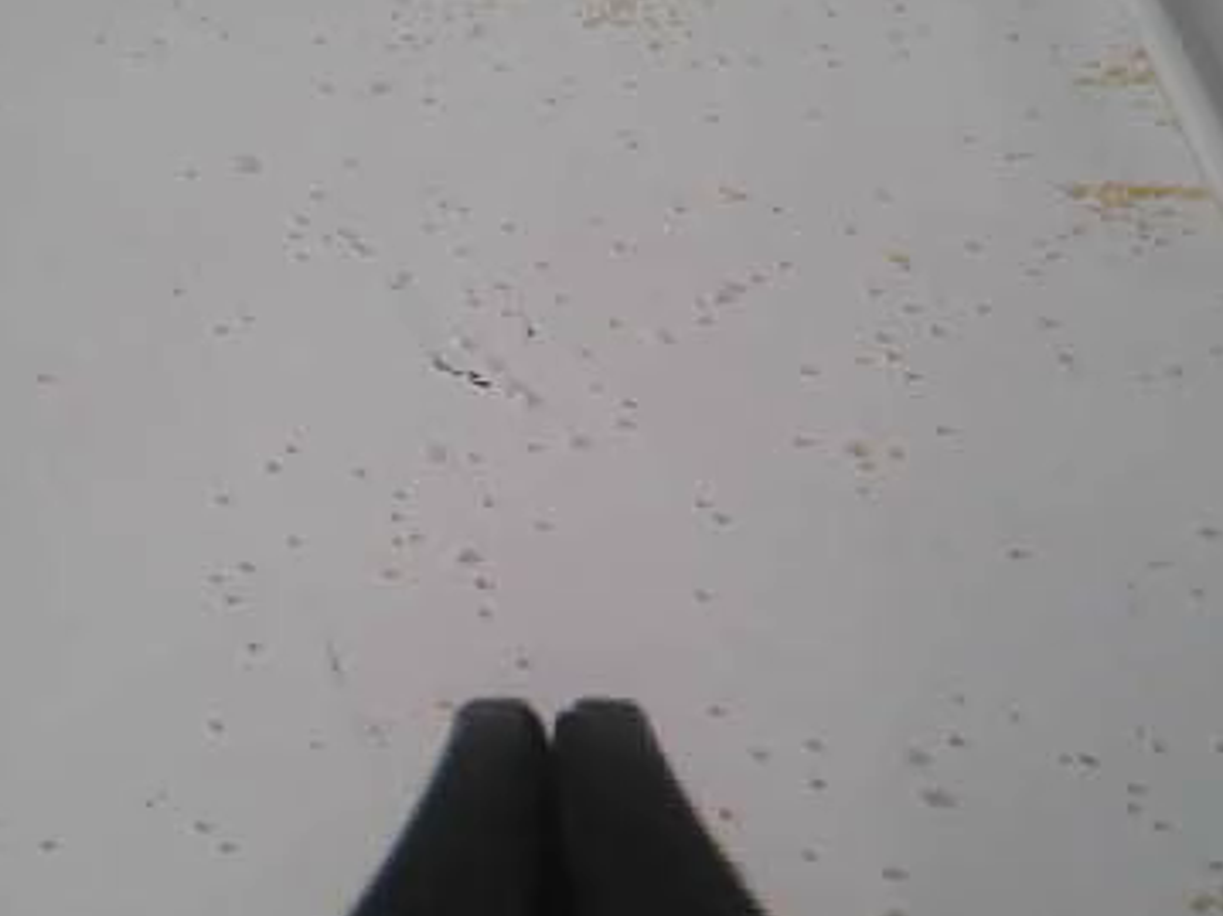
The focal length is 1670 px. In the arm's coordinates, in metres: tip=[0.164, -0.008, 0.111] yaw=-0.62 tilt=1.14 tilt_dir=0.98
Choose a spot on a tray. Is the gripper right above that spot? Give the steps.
Tray: pixel (1211, 45)
Going straight down, the gripper lands: below the picture
Gap right in the picture ≈ 0.141 m
Gap up in the picture ≈ 0.250 m
Picture right, in the arm's axes = (cos(yaw), sin(yaw)) = (cos(-0.62), sin(-0.62)) = (0.814, -0.581)
Picture up, in the arm's axes = (-sin(yaw), cos(yaw)) = (0.581, 0.814)
Move = gap right * picture right + gap up * picture up = 0.141 * (0.814, -0.581) + 0.250 * (0.581, 0.814) = (0.260, 0.122) m
Goal = tip + move = (0.164, -0.008) + (0.260, 0.122) = (0.424, 0.114) m
Length of the move = sqrt(0.260^2 + 0.122^2) = 0.287 m
Lined up (within 0.02 m)? 0.287 >= 0.02, so no
